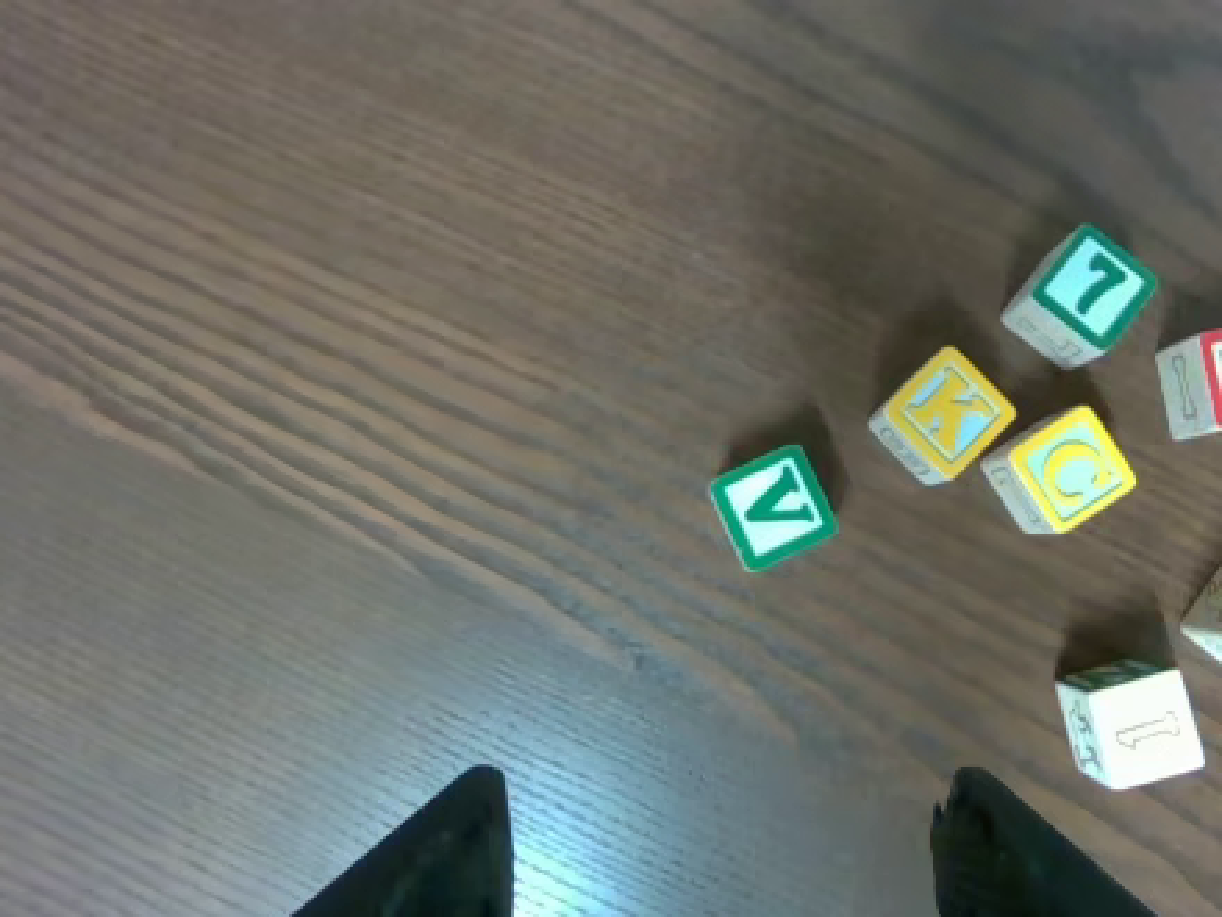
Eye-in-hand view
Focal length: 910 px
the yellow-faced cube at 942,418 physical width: 3.4 centimetres
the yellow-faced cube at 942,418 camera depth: 27.1 centimetres
